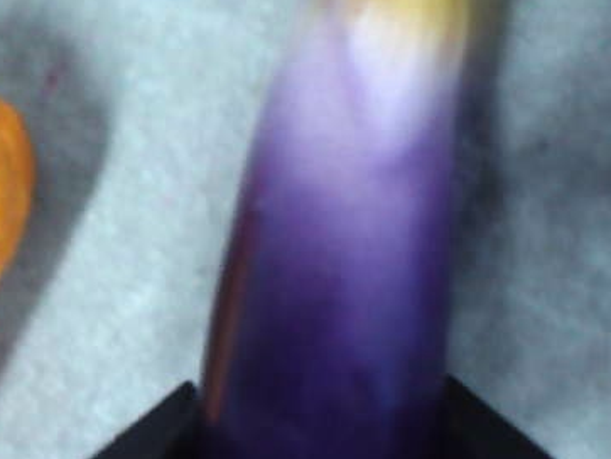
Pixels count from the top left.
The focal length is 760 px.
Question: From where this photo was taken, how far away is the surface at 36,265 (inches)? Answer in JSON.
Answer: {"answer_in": 5.9}

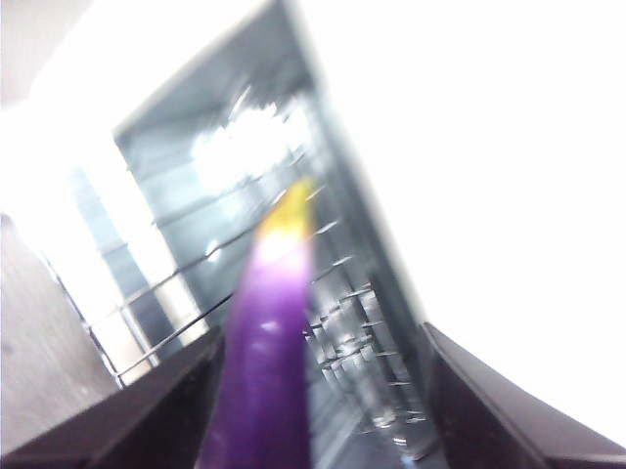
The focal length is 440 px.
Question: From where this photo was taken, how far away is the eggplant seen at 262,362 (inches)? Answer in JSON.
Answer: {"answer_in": 6.9}

